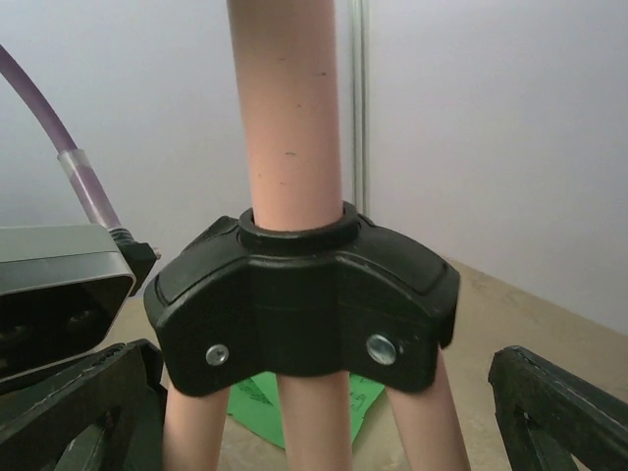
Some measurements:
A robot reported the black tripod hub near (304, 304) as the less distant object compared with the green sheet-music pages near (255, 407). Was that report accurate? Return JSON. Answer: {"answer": "yes"}
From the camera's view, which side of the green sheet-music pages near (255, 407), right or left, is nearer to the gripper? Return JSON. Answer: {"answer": "right"}
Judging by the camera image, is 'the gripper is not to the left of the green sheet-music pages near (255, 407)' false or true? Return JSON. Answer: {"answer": "true"}
